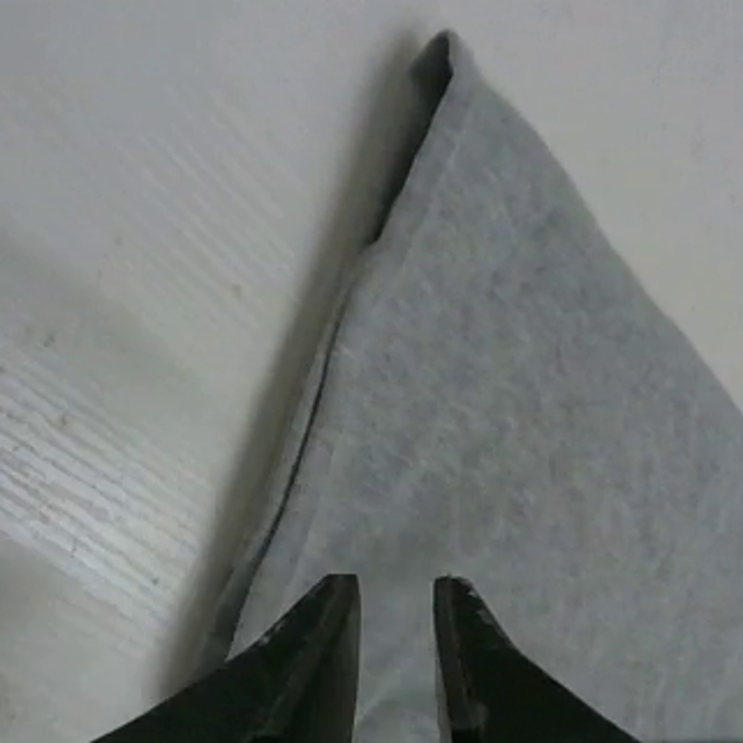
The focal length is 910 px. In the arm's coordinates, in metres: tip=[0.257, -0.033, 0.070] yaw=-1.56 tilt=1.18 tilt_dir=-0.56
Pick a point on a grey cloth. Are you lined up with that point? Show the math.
Grey cloth: pixel (512, 427)
Where the gripper would land if it went straight down: (174, 581)
Error right in the image ≈ 0.123 m
Error up in the image ≈ 0.040 m
Image right, in the arm's axes = (cos(yaw), sin(yaw)) = (cos(-1.56), sin(-1.56)) = (0.011, -1.000)
Image up, in the arm's axes = (-sin(yaw), cos(yaw)) = (1.000, 0.011)
Move = error right × image right + error up × image up = 0.123 × (0.011, -1.000) + 0.040 × (1.000, 0.011) = (0.041, -0.123) m
Target = tip + move = (0.257, -0.033) + (0.041, -0.123) = (0.298, -0.156) m
Distance to move = √(0.041² + (-0.123)²) = 0.130 m
Lined up (within 0.02 m)? 0.130 ≥ 0.02, so no
